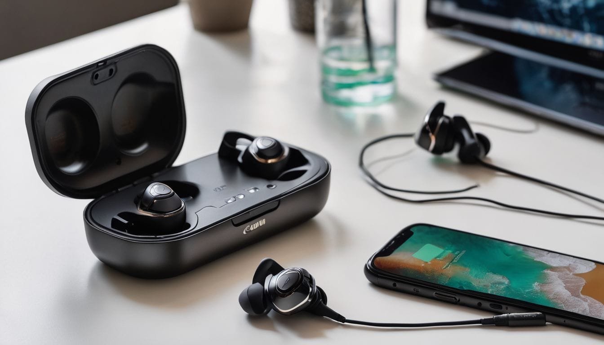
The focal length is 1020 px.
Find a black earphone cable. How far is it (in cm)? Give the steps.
Location: (414, 324)
Opposite edges: (344, 322), (482, 323)
Size in pixels = √((482 − 344)² + (323 − 322)²) = 138 px
Real size ≈ 5.3 cm
Distance from the camera = focal length × real size ÷ size in pixels = 1020 × 5.3 ÷ 138 = 39.2 cm
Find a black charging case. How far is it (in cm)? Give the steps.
Location: (141, 148)
Opposite edges: (28, 100), (279, 231)
Size in pixels = √((279 − 28)² + (231 − 100)²) = 283 px
Real size ≈ 12.4 cm
Distance from the camera = focal length × real size ÷ size in pixels = 1020 × 12.4 ÷ 283 = 44.7 cm
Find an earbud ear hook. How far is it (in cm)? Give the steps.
Location: (232, 144)
Opposite edges: (220, 157), (242, 133)
Size in pixels = √((242 − 220)² + (157 − 133)²) = 33 px
Real size ≈ 1.5 cm
Distance from the camera = focal length × real size ÷ size in pixels = 1020 × 1.5 ÷ 33 = 46.4 cm
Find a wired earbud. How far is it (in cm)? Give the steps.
Location: (314, 299)
Opposite edges: (244, 289), (544, 323)
Size in pixels = √((544 − 244)² + (323 − 289)²) = 302 px
Real size ≈ 11.8 cm
Distance from the camera = focal length × real size ÷ size in pixels = 1020 × 11.8 ÷ 302 = 39.9 cm
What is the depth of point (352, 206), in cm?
47.7
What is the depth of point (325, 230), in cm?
45.9
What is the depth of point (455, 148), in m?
0.515
